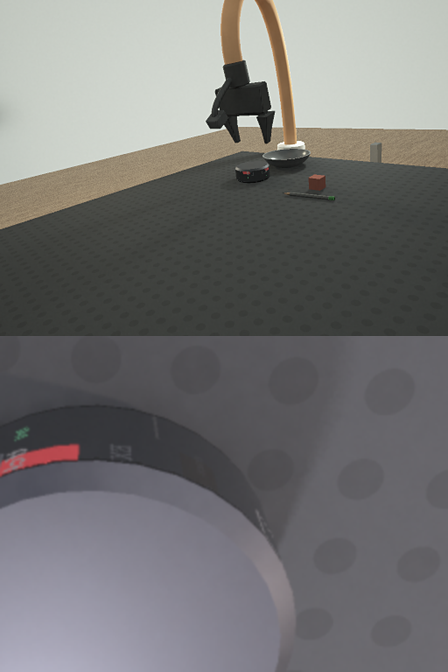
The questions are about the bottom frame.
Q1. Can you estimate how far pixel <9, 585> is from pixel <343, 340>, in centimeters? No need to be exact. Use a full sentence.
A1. The 3D distance between pixel <343, 340> and pixel <9, 585> comes to 8 cm.

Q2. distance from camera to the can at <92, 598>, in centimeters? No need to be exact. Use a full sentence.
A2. Measured from the camera, the can at <92, 598> is 14 cm away.

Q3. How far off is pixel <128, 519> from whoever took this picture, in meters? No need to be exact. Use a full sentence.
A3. From where the picture was taken, pixel <128, 519> is about 0.14 m away.

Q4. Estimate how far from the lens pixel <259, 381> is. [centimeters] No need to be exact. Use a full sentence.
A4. Pixel <259, 381> has a depth from the camera of 16 cm.

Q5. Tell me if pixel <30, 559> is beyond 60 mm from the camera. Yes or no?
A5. Yes.

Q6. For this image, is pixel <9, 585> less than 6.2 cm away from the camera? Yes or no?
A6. No.

